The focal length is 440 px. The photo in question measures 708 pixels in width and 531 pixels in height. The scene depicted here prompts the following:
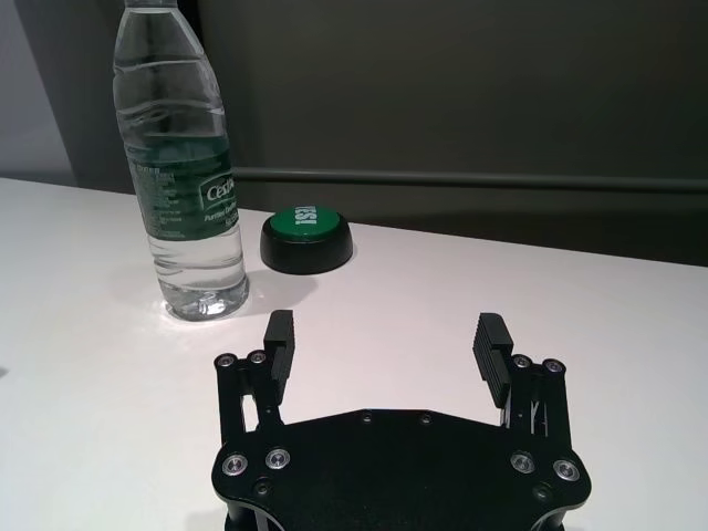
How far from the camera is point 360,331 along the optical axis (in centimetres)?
30.4

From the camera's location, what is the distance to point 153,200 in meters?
0.264

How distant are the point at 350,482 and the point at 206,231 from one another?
22.0 centimetres

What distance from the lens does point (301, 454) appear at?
3.96 inches

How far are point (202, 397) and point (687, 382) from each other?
29.0 cm

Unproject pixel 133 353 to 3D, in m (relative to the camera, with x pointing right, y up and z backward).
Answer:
(-0.146, -0.054, -0.282)

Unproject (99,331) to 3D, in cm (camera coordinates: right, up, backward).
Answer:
(-18.0, -4.3, -30.2)

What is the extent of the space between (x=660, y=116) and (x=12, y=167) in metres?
1.017

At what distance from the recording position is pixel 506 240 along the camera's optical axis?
91.4cm

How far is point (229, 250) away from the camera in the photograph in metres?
0.301

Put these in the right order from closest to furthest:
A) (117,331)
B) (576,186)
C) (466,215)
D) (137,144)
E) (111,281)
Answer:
(137,144), (117,331), (111,281), (576,186), (466,215)

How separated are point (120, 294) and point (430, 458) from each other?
12.48 inches

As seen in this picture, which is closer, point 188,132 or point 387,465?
point 387,465

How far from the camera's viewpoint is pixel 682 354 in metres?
0.284

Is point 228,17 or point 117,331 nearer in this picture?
point 117,331

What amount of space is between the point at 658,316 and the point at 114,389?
37.4cm

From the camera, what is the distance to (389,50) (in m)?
0.759

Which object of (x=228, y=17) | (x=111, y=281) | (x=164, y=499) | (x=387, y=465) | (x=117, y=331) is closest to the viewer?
(x=387, y=465)

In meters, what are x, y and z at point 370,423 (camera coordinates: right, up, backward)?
(0.003, -0.038, -0.108)

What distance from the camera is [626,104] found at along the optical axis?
74.7 cm

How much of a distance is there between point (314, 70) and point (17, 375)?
697 millimetres

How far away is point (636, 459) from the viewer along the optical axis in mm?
215

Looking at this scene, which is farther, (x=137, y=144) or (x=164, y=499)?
(x=137, y=144)
